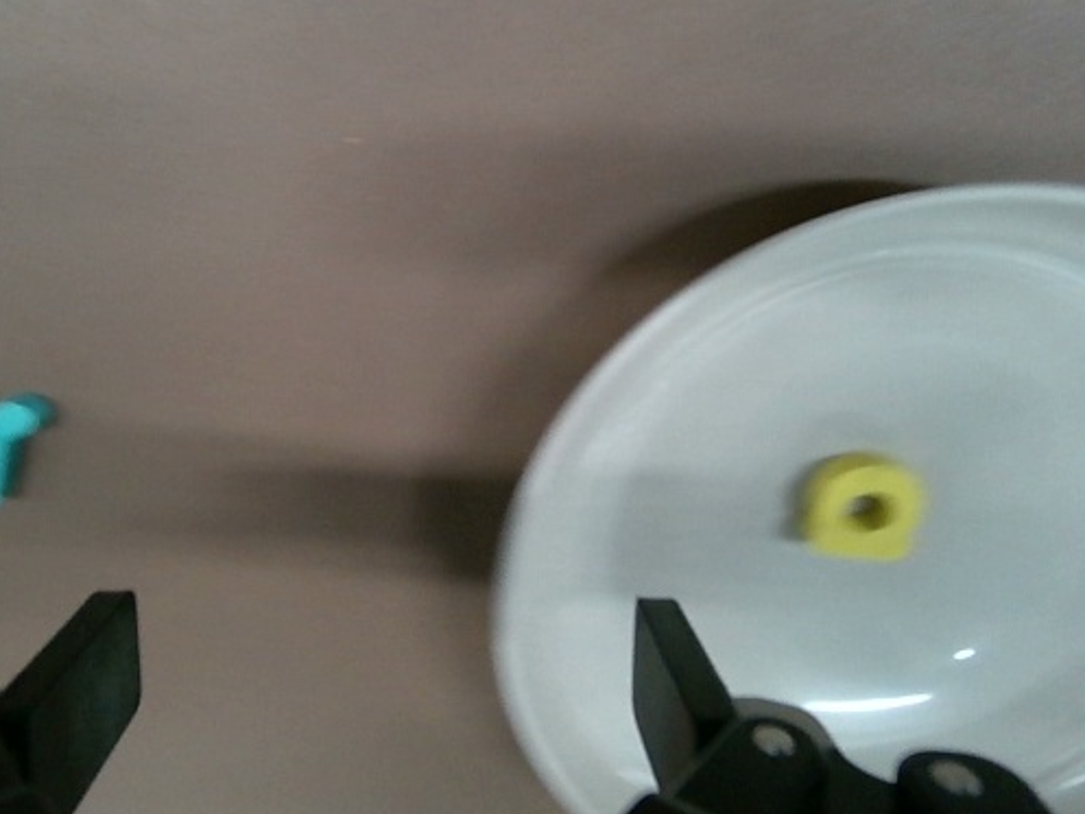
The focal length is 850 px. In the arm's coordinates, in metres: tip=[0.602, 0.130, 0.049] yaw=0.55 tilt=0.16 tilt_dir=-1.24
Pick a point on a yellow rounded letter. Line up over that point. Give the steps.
Yellow rounded letter: pixel (863, 509)
Where the gripper would land: (411, 487)
Offset right in the image ≈ 0.112 m
Offset up in the image ≈ -0.003 m
Image right, in the arm's axes = (cos(yaw), sin(yaw)) = (cos(0.55), sin(0.55)) = (0.853, 0.523)
Image up, in the arm's axes = (-sin(yaw), cos(yaw)) = (-0.523, 0.853)
Move = offset right × image right + offset up × image up = 0.112 × (0.853, 0.523) + (-0.003) × (-0.523, 0.853) = (0.097, 0.056) m
Goal = tip + move = (0.602, 0.130) + (0.097, 0.056) = (0.699, 0.186) m
Length of the move = √(0.097² + 0.056²) = 0.112 m
Lined up already (within 0.02 m)? 0.112 ≥ 0.02, so no
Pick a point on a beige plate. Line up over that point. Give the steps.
Beige plate: pixel (618, 439)
Where the gripper would land: (411, 487)
Offset right in the image ≈ 0.050 m
Offset up in the image ≈ 0.018 m
Image right, in the arm's axes = (cos(yaw), sin(yaw)) = (cos(0.55), sin(0.55)) = (0.853, 0.523)
Image up, in the arm's axes = (-sin(yaw), cos(yaw)) = (-0.523, 0.853)
Move = offset right × image right + offset up × image up = 0.050 × (0.853, 0.523) + 0.018 × (-0.523, 0.853) = (0.033, 0.042) m
Goal = tip + move = (0.602, 0.130) + (0.033, 0.042) = (0.635, 0.172) m
Length of the move = √(0.033² + 0.042²) = 0.053 m
Lined up already (within 0.02 m)? 0.053 ≥ 0.02, so no
